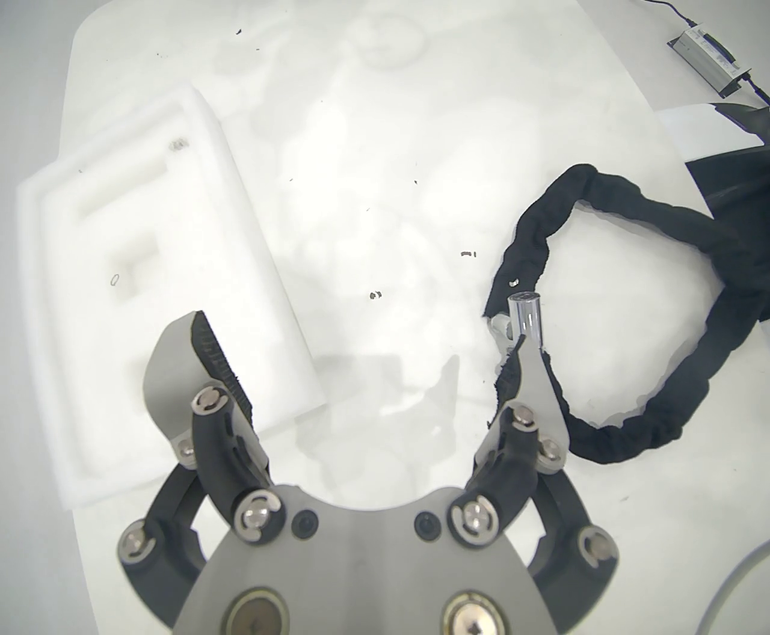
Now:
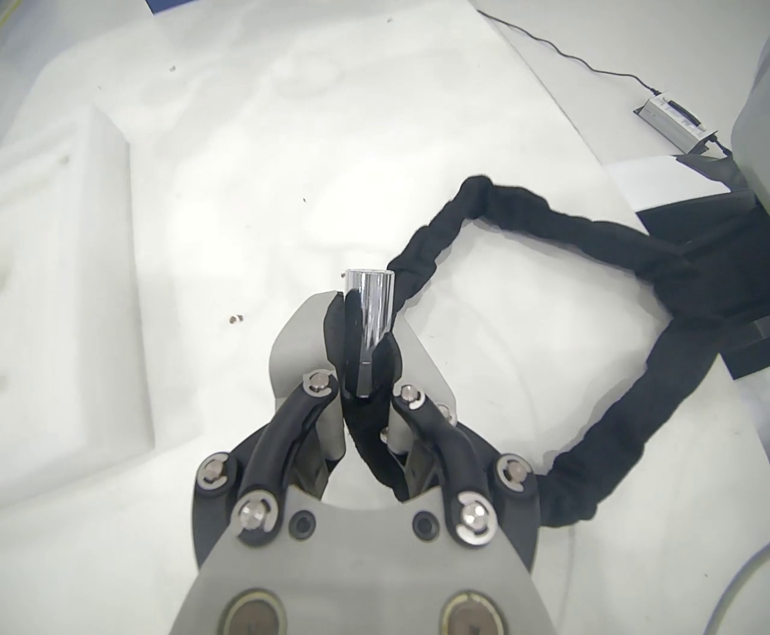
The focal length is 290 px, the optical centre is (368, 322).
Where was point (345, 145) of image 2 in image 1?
[444, 123]
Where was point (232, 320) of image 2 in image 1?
[372, 295]
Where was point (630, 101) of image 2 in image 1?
[664, 32]
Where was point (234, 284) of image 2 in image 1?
[367, 263]
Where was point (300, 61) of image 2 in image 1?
[379, 25]
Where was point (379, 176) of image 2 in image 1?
[481, 157]
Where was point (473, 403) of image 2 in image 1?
[576, 355]
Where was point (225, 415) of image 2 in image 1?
[382, 372]
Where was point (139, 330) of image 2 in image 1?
[289, 307]
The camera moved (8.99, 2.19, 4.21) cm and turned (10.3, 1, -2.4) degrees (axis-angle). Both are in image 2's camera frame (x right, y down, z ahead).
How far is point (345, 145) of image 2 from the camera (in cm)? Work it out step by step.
In image 1: (444, 123)
Lens distortion: small
Without the rotation = (444, 123) rotated by (-10.3, -1, 2.4) degrees = (438, 195)
Parallax in x = 438 − 345 = 93 px
Pixels from centre = 438 − 368 = 70 px
Depth = (focal length × move right − pixels from centre × move ahead) ÷ parallax = (290 × 8.99 − 70 × 4.21) ÷ 93 = (2607.1 − 294.7) ÷ 93 = 2312.4 ÷ 93 = 24.9 cm
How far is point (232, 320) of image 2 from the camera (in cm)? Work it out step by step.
In image 1: (372, 295)
Lens distortion: small
Without the rotation = (372, 295) rotated by (-10.3, -1, 2.4) degrees = (367, 347)
Parallax in x = 367 − 232 = 135 px
Pixels from centre = 367 − 368 = -1 px
Depth = (focal length × move right − pixels from centre × move ahead) ÷ parallax = (290 × 8.99 − (-1) × 4.21) ÷ 135 = (2607.1 − (-4.21)) ÷ 135 = 2611.31 ÷ 135 = 19.3 cm
